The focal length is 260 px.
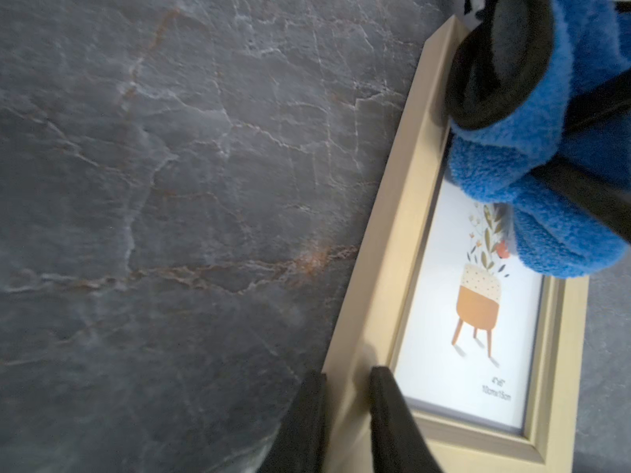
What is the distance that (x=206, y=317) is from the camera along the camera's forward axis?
0.097 meters

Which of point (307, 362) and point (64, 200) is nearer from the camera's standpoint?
point (64, 200)

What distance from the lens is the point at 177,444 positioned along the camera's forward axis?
91mm

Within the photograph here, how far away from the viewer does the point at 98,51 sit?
0.092 meters

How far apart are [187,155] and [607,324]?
302 mm

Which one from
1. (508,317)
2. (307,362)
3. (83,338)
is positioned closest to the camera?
(83,338)

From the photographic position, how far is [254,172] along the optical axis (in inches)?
4.19

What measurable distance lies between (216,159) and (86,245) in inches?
1.85

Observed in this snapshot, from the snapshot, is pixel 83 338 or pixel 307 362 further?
pixel 307 362

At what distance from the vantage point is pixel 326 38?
0.400 feet

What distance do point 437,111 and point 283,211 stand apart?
3.17 inches

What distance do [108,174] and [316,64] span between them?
9.0cm

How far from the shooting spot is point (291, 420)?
0.074 metres

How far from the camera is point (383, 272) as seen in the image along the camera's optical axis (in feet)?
0.330

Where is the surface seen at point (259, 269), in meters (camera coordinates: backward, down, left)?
(-0.104, 0.012, 0.021)

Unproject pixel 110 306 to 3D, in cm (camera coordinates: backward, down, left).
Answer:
(-8.9, 2.0, 6.3)

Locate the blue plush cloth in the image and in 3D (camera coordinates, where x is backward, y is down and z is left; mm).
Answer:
(538,136), at (-77, -30, -70)

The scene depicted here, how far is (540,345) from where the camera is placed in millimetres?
141
